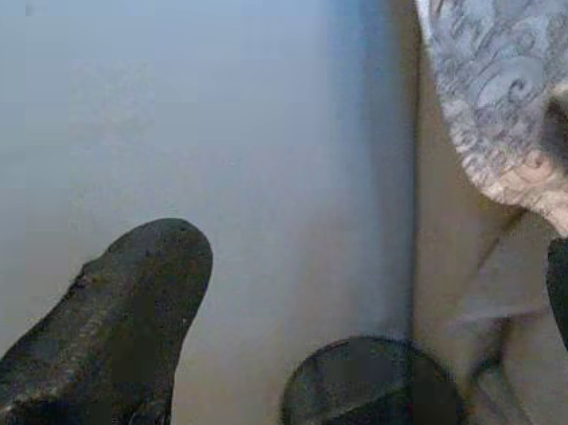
Pick the farther one: the spot at [405, 73] or the spot at [512, 199]. Answer: The spot at [405, 73].
How far does the spot at [178, 27] lie from the point of view of this shot? A rough figure will do. Answer: 49 cm.
Tell me the distance from the camera to the spot at [143, 240]. A rough figure will do. Answer: 9 cm.
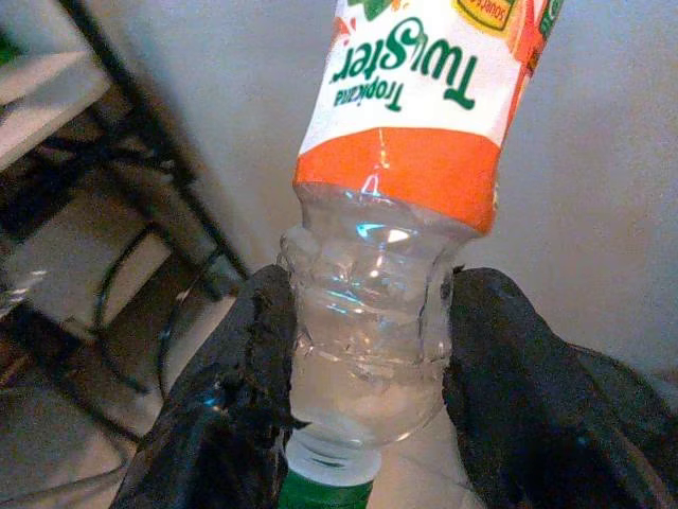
Pick the farther one: the spot at [336, 460] or the empty orange-labelled bottle at [408, 192]. Answer: The spot at [336, 460].
How far does the spot at [359, 221] lie from the point of view of this shot? A rough figure will do. Answer: 8 cm.
Tell me the distance from the camera to the spot at [539, 388]. A rough figure will do. Answer: 6 cm.
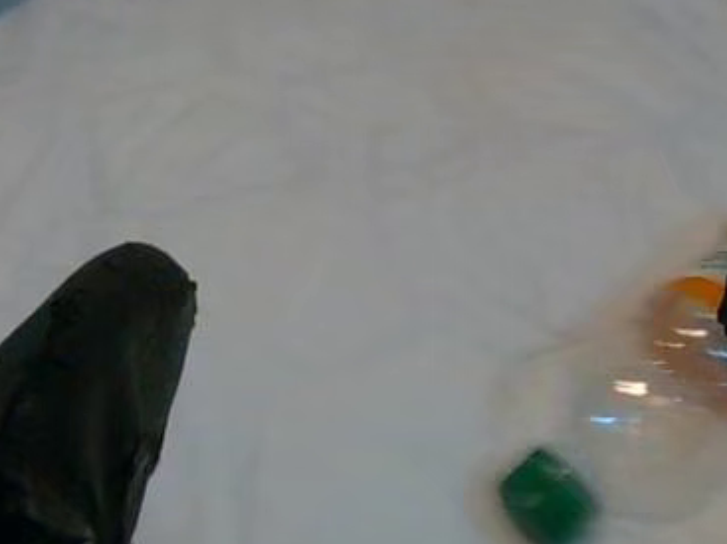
Pick the farther one: the spot at [490, 345] or the bottle at [700, 368]. Answer: The spot at [490, 345].
How far does the spot at [444, 159] lie from the point of view of this shot? A rough figure will do. Answer: 40 cm.
Tell me the distance from the camera to the spot at [280, 315]. A rough figure will do. Answer: 35 cm.
